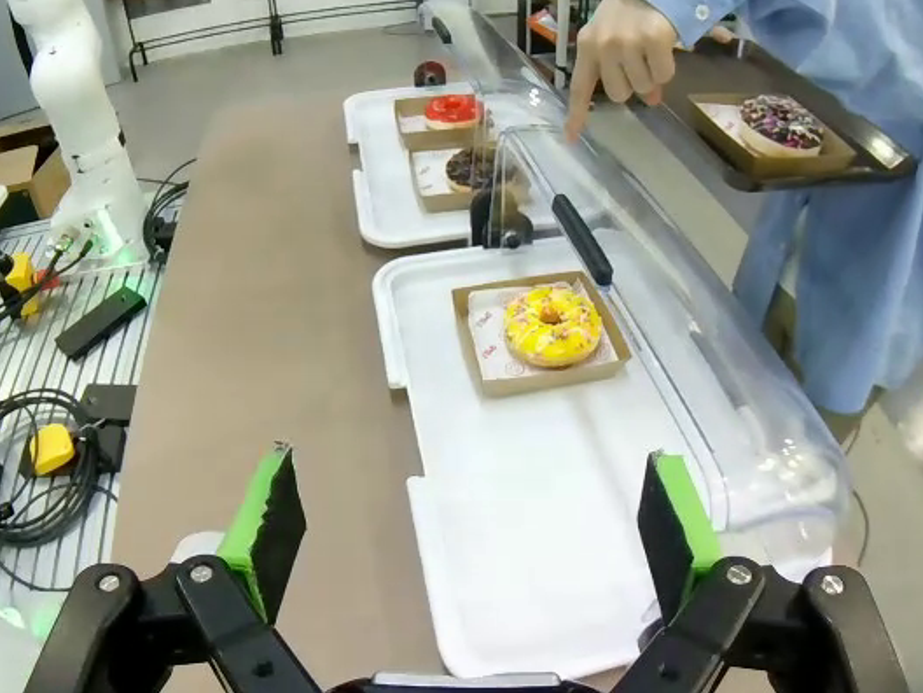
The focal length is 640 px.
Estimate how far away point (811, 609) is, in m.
0.081
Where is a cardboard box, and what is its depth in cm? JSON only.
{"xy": [586, 371], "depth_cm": 56.6}
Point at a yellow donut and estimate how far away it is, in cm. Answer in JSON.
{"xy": [555, 324], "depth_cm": 60.4}
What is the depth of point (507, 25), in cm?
400.0
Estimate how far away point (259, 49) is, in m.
3.789
